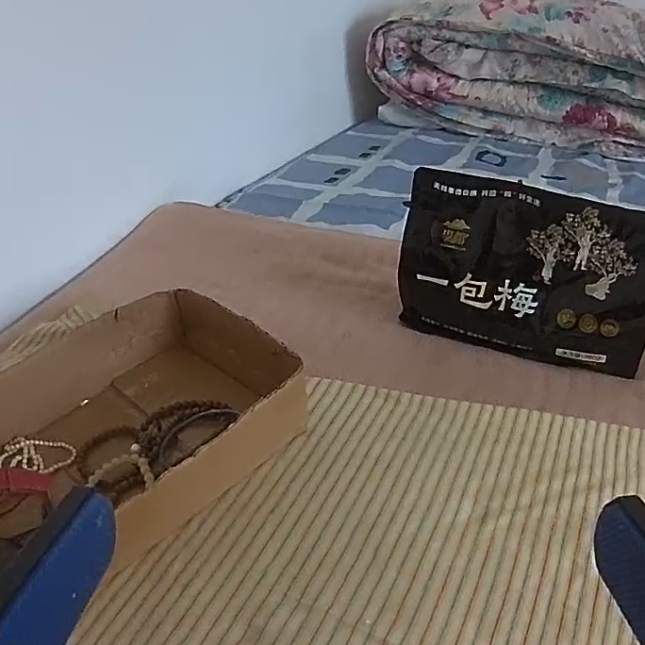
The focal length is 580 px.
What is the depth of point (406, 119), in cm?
122.8
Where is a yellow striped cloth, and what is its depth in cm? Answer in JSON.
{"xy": [438, 610], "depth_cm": 30.8}
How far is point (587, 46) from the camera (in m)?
0.981
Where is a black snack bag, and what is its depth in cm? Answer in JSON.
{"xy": [522, 275], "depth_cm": 49.5}
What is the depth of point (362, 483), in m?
0.394
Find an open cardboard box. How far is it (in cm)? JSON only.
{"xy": [241, 432], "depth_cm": 36.6}
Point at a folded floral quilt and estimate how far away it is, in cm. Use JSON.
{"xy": [543, 69], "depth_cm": 106.9}
